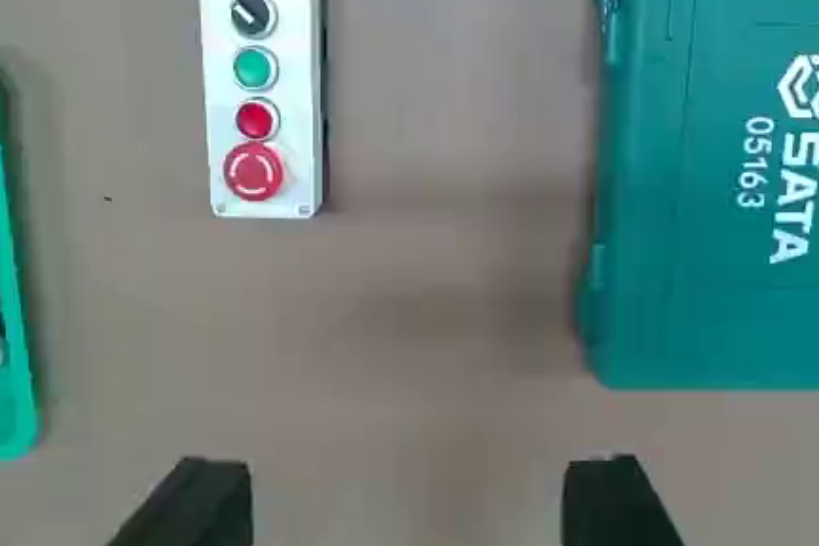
the red button located at x=253, y=173 width, estimated ... 38 mm
line length the red button located at x=253, y=173 to the box located at x=260, y=88 ... 56 mm
the red button located at x=253, y=173 depth value ... 479 mm
